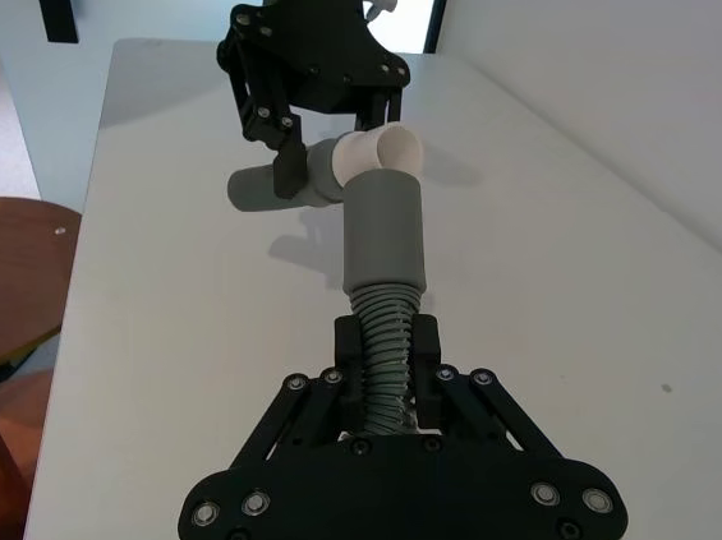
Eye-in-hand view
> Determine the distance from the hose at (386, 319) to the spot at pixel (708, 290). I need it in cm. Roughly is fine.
33 cm
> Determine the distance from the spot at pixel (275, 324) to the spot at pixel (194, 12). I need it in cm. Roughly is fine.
99 cm
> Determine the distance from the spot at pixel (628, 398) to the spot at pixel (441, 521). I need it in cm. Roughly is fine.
24 cm
